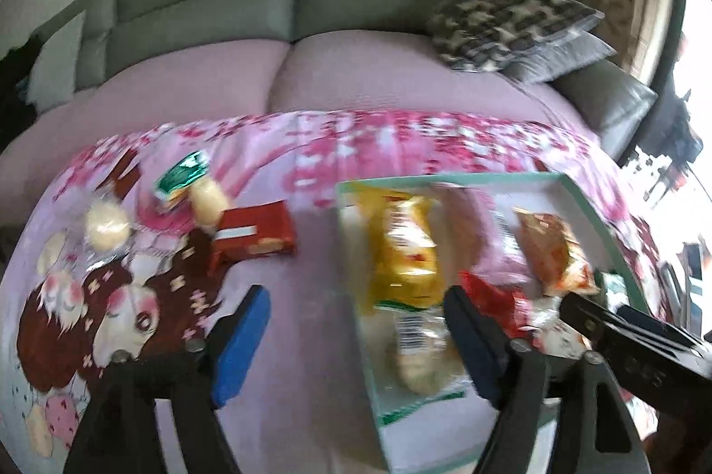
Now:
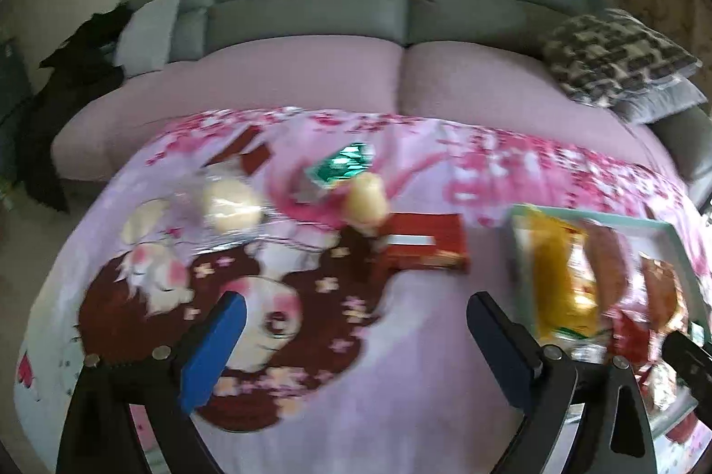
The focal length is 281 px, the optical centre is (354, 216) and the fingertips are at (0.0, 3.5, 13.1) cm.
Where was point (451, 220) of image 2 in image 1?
[276, 208]
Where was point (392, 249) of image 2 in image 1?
[218, 244]
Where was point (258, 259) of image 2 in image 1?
[130, 269]
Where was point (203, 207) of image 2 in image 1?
[83, 233]
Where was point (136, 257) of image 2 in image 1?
[48, 285]
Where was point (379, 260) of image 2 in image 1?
[212, 255]
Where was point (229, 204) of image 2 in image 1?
[100, 226]
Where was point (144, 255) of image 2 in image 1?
[53, 282]
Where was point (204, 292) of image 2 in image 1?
[95, 304]
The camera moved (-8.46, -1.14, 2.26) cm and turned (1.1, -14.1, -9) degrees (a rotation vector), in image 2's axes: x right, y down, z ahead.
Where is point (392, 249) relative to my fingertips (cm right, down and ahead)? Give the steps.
In image 1: (218, 244)
Lens distortion: too large to triangulate
Estimated depth ≈ 20.0 cm
Right of the camera = (x - centre x) * depth / focal length = (392 - 354) * 20.0 / 281 = 2.7 cm
Down from the camera = (y - centre y) * depth / focal length = (249 - 216) * 20.0 / 281 = 2.3 cm
Offset = (right, down, depth) - fingertips = (2.7, 2.3, 20.0) - (0.0, 3.5, 13.1) = (2.7, -1.2, 6.9) cm
Between the fingers? no
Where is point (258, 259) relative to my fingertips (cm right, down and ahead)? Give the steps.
In image 1: (130, 269)
Lens distortion: too large to triangulate
Estimated depth ≈ 22.4 cm
Right of the camera ≈ -8.0 cm
Down from the camera ≈ 3.6 cm
Offset = (right, down, depth) - fingertips = (-8.0, 3.6, 22.4) - (0.0, 3.5, 13.1) = (-8.0, 0.1, 9.3) cm
Between the fingers? no
